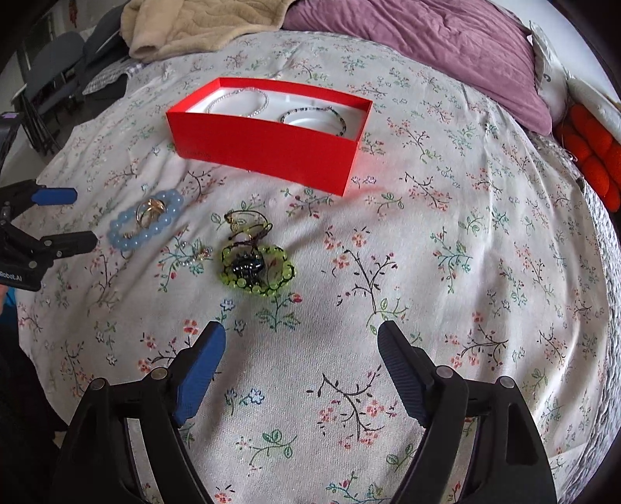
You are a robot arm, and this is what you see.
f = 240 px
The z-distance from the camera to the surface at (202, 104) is twenty centimetres.
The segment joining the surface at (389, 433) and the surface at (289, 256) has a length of fourteen centimetres.
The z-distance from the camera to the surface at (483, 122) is twenty-six centimetres.
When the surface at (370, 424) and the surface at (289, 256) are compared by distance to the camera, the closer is the surface at (370, 424).
